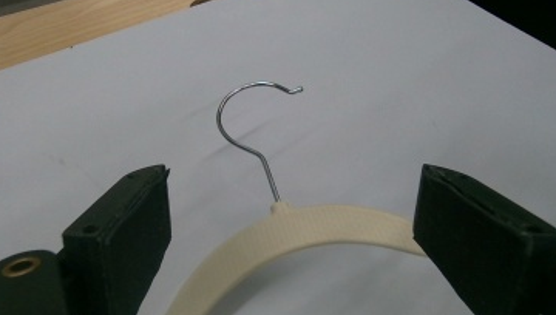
(1) How much distance separates the camera from the hook @ <218, 116>?
Solution: roughly 232 mm
(2) How much extra distance from the camera does the surface at <355, 280> have compared with the surface at <87, 240>?
Solution: roughly 122 mm
(3) Next, the distance between the hook @ <218, 116> and the surface at <315, 34>.
Solution: roughly 138 mm
(4) Report the depth value at the surface at <113, 220>.
Solution: roughly 68 mm
